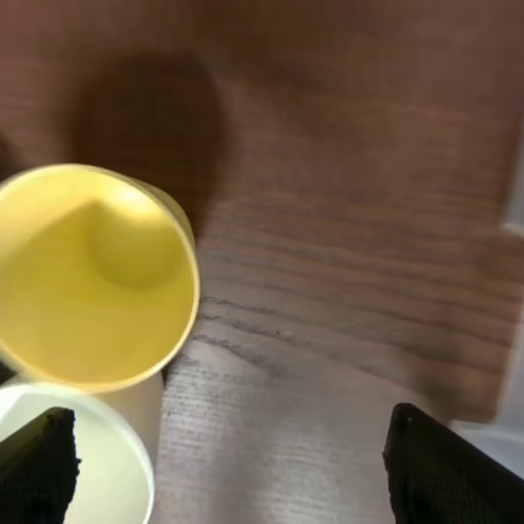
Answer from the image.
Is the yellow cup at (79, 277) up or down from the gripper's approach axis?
down
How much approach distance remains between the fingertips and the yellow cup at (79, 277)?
126 millimetres
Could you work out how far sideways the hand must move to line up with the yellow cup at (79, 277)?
66 millimetres to the left
